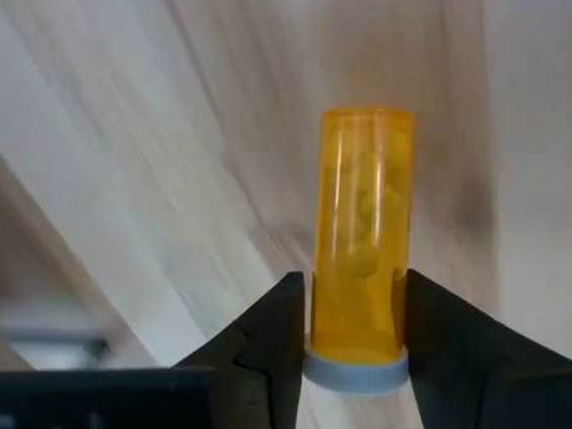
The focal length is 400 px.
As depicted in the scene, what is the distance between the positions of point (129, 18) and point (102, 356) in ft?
0.651

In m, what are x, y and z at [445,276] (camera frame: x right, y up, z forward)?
(0.054, -0.021, 0.132)

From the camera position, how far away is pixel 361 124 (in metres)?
0.089

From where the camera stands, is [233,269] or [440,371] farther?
[233,269]

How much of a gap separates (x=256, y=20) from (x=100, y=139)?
73mm

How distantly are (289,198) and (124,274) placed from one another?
97 millimetres

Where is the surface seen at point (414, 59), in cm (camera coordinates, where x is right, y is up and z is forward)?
(3.1, 3.8, 9.7)

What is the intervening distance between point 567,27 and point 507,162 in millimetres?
34

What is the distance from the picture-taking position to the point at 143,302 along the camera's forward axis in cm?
19.6

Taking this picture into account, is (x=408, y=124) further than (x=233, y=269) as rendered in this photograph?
No

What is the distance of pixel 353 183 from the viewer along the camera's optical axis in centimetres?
8.9

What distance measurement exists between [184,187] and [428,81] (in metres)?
0.087

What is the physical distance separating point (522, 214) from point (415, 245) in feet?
0.107

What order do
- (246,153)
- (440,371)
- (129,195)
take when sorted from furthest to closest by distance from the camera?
(129,195) → (246,153) → (440,371)

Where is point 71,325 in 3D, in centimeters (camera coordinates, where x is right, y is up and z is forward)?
(-12.0, -6.2, 23.1)

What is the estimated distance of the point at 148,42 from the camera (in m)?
0.116

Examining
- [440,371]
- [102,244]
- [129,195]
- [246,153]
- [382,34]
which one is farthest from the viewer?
[102,244]

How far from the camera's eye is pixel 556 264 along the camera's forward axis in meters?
0.117

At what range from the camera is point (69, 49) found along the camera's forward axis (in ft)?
0.411

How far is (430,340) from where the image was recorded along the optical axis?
76mm

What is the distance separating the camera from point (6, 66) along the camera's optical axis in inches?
5.36

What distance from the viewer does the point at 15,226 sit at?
0.189m

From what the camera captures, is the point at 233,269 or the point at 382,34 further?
the point at 233,269
